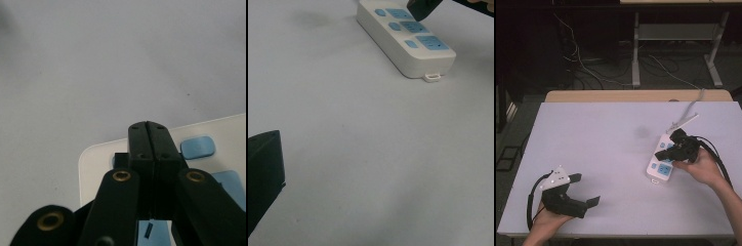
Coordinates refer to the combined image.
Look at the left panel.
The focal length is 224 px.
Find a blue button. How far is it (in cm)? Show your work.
Location: (198, 148)
Endpoints: (196, 138), (199, 158)
Span in pixels = sqrt((199 - 196)^2 + (158 - 138)^2) = 20 px
Real span: about 1.2 cm
Distance = focal length * real span / span in pixels = 224 * 1.2 / 20 = 13.4 cm
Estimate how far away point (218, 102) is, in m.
0.165
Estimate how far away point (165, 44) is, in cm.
19.7
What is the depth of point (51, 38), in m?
0.237
